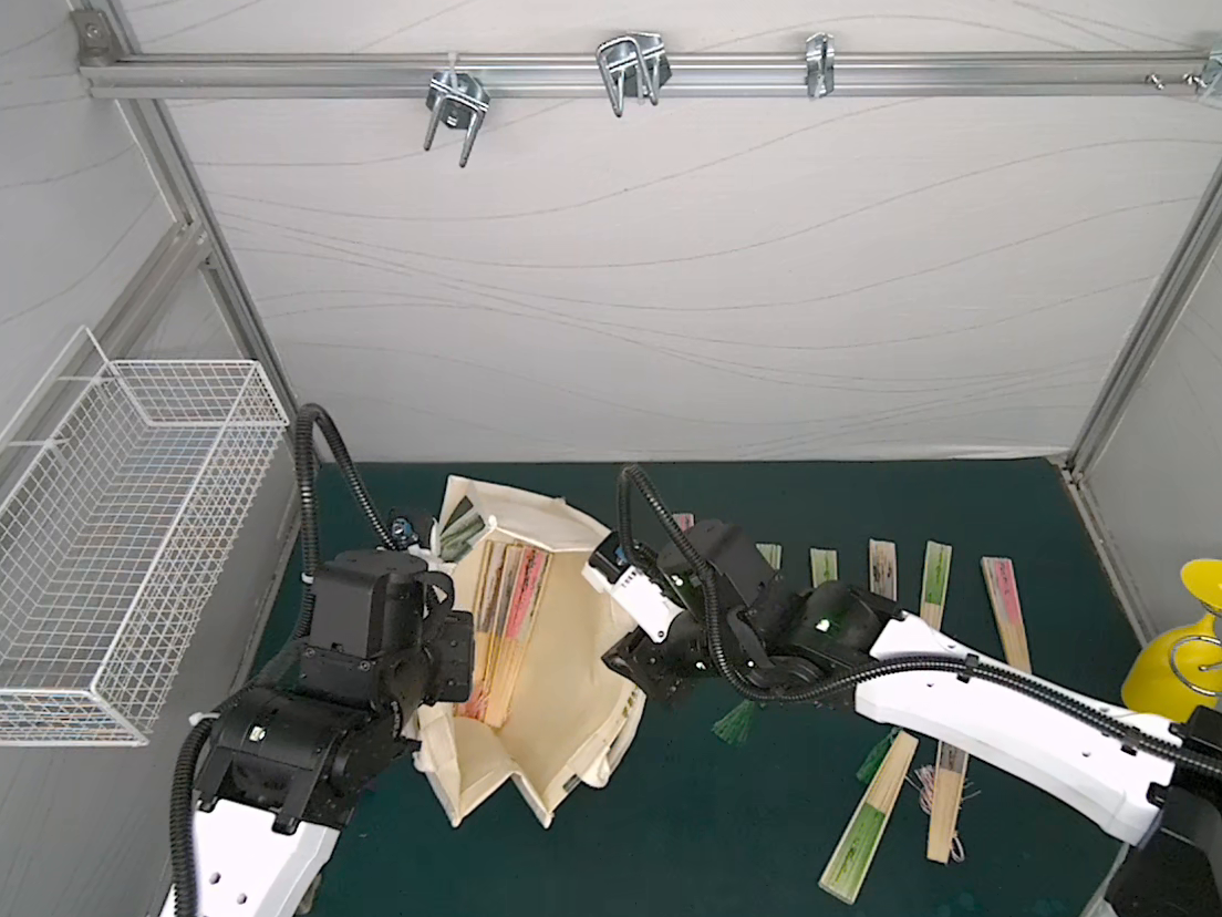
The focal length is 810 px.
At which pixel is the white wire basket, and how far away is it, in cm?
(164, 469), 79.2 cm
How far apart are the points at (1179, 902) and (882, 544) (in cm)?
70.9
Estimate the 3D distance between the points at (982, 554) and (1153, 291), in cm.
40.3
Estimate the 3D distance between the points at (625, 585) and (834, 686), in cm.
22.0
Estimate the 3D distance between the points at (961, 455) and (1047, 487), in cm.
13.6
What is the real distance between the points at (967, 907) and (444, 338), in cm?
92.1
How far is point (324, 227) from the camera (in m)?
0.97
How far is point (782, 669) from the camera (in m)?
0.56
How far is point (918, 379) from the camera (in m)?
1.16
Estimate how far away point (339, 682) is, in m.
0.49
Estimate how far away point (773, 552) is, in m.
1.12
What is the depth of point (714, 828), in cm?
89.3
